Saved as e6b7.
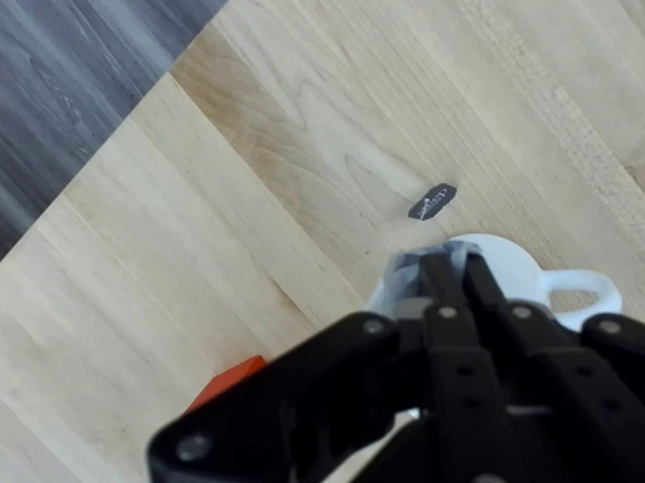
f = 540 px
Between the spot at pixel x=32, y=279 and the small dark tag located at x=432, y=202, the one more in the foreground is the small dark tag located at x=432, y=202.
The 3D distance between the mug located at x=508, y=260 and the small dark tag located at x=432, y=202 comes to 5.7 cm.
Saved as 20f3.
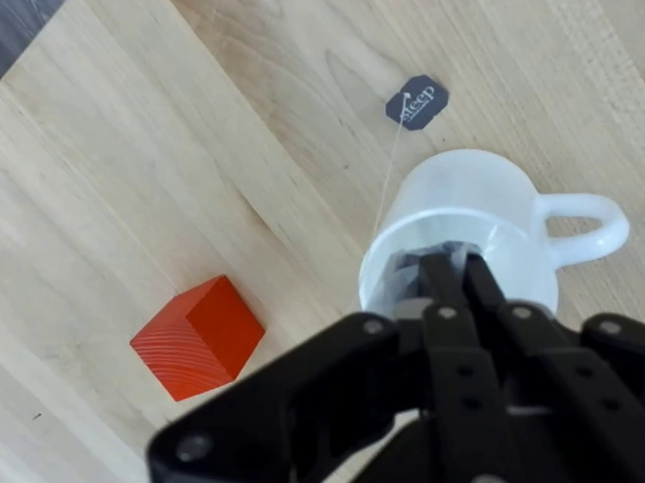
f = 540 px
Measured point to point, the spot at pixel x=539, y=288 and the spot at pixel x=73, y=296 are 33.9 cm apart.
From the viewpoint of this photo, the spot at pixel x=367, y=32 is 26.4 cm away.
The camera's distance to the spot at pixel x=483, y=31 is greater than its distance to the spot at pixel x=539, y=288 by 4.8 cm.
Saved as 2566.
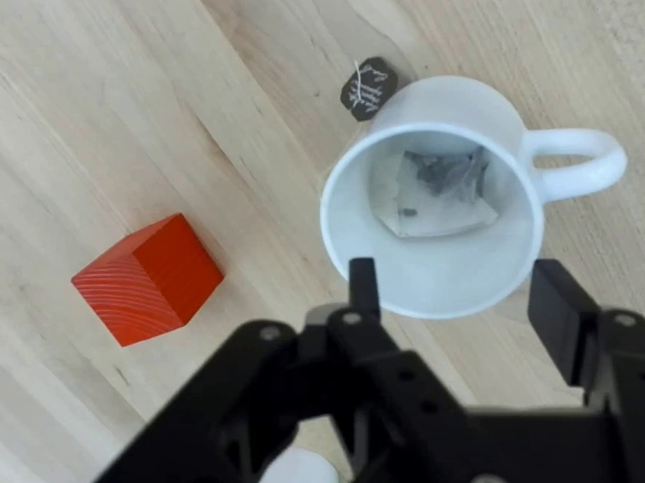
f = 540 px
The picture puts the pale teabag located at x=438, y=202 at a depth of 24.1 cm.
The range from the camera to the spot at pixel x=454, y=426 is 8.1 cm.
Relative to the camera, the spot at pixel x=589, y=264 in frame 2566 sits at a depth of 27.0 cm.
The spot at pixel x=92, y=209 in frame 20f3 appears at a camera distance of 36.7 cm.
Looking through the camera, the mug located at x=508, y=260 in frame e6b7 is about 27.8 cm away.
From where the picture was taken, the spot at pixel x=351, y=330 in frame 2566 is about 12.1 cm away.
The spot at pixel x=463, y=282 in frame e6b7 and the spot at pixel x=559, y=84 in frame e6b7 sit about 16.4 cm from each other.
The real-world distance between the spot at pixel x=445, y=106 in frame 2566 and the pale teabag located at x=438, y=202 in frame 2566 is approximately 6.3 cm.
